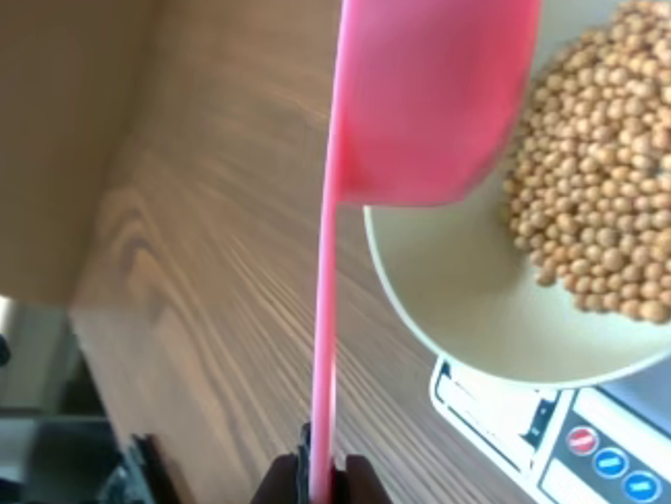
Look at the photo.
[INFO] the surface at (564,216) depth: 25 cm.
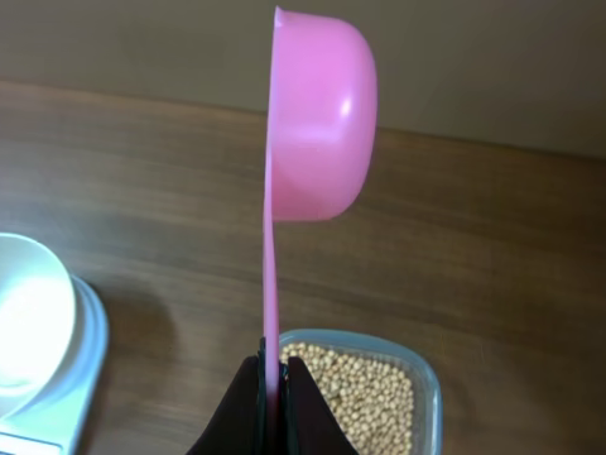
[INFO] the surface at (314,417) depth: 7 cm.
